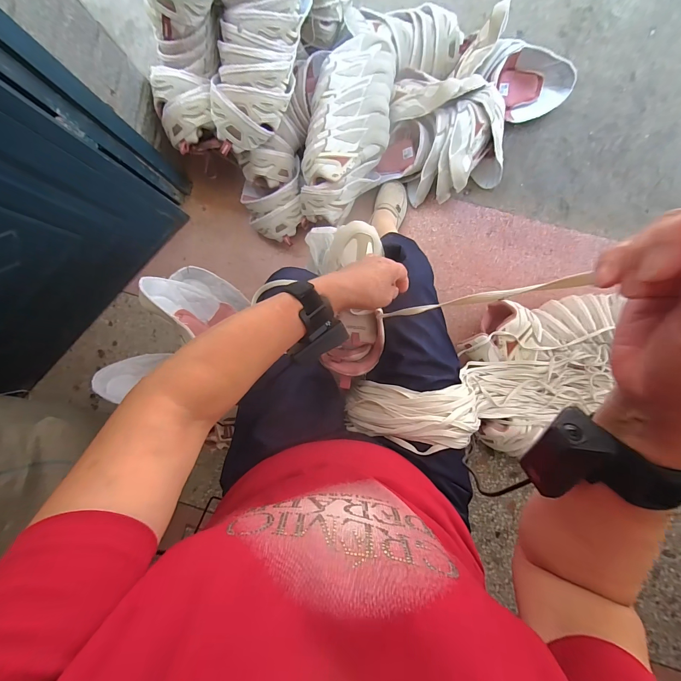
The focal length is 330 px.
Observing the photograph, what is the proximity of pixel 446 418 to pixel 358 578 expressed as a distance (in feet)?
0.939

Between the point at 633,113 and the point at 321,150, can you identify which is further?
the point at 633,113

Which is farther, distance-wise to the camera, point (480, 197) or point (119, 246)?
point (480, 197)

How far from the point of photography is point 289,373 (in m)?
0.462

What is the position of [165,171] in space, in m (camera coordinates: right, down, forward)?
(-0.447, -0.432, 0.838)

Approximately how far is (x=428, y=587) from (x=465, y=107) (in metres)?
0.999

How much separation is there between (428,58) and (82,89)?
82.8cm

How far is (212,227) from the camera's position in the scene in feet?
3.064

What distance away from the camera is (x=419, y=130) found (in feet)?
2.754

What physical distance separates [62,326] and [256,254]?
550 millimetres

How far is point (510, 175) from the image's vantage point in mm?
946

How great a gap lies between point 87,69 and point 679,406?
0.994 m

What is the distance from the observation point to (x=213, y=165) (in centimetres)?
96.2

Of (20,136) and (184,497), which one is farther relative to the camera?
(184,497)

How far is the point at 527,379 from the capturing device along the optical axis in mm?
762

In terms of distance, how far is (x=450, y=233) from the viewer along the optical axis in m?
0.907

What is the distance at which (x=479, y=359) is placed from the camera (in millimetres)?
774

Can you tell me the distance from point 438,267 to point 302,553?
834 millimetres

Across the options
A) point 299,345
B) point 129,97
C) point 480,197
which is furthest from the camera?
point 480,197

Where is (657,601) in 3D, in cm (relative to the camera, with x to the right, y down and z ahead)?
(88.1, 72.6, 91.3)

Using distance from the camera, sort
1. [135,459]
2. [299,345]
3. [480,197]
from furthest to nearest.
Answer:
[480,197] > [299,345] > [135,459]

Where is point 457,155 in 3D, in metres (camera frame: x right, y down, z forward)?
(0.292, -0.462, 0.821)

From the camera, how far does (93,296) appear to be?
88.3 cm
